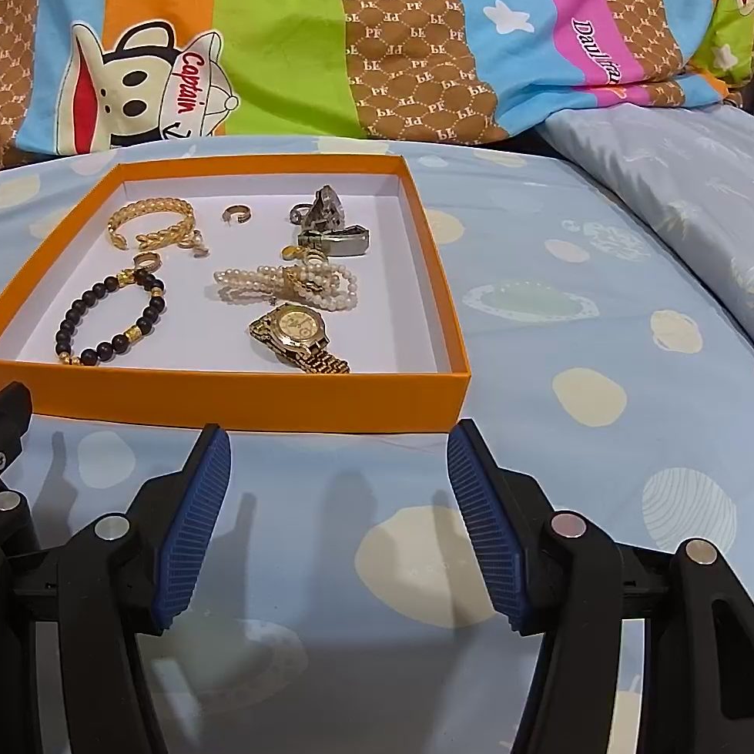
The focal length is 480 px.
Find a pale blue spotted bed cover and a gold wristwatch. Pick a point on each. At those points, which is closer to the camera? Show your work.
Pale blue spotted bed cover: pixel (337, 658), depth: about 11.0 cm
Gold wristwatch: pixel (295, 331), depth: about 19.6 cm
Compare the depths: 11.0 < 19.6
Answer: pale blue spotted bed cover
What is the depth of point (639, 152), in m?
0.35
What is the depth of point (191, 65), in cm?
46.3
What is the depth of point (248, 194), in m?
0.33
